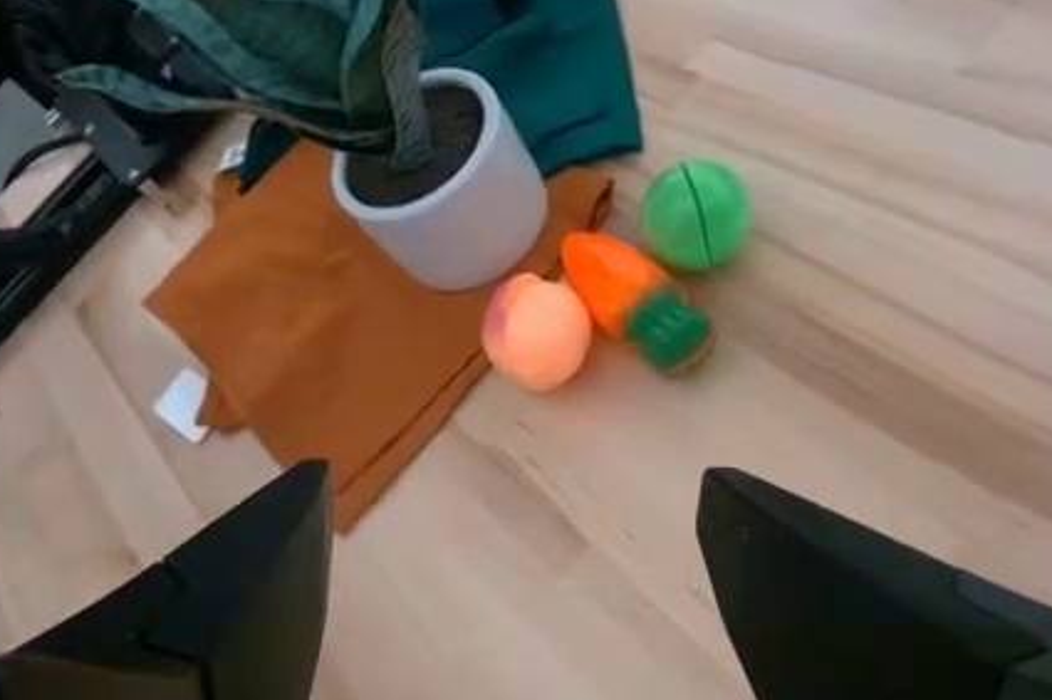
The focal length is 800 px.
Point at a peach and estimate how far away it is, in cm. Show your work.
Position in the image: (535, 330)
Endpoints: (495, 291), (577, 373)
Size in pixels = sqrt((577 - 495)^2 + (373 - 291)^2) = 116 px
Physical size ≈ 5.4 cm
Depth = focal length * physical size / size in pixels = 800 * 5.4 / 116 = 37.2 cm
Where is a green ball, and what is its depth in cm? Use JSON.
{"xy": [694, 211], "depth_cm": 35.3}
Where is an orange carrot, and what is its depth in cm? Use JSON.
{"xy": [622, 285], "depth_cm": 35.9}
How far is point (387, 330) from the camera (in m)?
0.454
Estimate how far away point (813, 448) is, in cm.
32.6
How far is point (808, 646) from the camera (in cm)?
8.3
